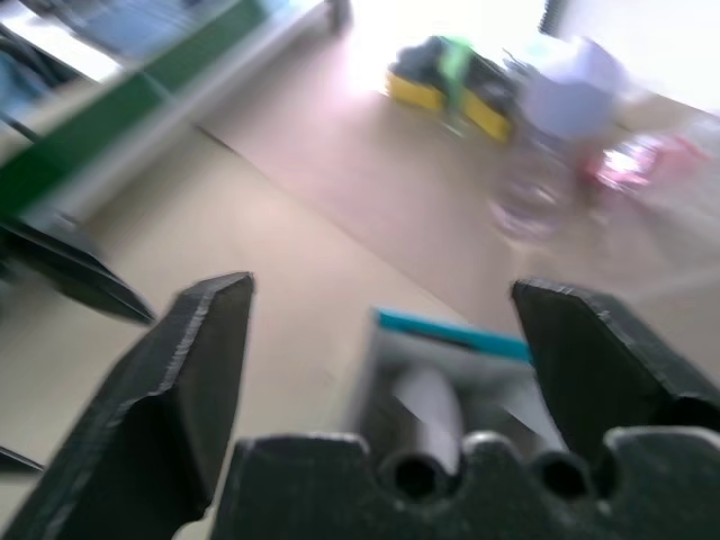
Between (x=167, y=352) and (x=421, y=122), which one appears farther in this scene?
(x=421, y=122)

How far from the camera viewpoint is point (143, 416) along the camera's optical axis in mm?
58

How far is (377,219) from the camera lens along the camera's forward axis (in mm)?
396

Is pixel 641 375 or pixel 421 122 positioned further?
pixel 421 122

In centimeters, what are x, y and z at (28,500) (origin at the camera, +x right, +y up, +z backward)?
(-3.7, -2.6, -5.0)

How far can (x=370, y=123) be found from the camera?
48.2 centimetres

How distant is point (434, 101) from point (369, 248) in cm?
20.6

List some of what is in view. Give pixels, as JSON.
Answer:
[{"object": "box", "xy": [451, 332]}]

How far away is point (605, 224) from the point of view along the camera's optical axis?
36.2cm

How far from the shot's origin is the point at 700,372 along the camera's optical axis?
0.062 m

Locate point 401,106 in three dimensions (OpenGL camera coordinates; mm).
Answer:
(51, 183, -497)

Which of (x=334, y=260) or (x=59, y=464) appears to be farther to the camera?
(x=334, y=260)

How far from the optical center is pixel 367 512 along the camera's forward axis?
0.046 metres

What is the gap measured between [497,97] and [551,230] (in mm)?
148

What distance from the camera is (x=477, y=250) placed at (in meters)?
0.363

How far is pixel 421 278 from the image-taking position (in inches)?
13.95

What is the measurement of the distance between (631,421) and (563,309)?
0.076 ft

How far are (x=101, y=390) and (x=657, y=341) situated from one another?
0.081 metres
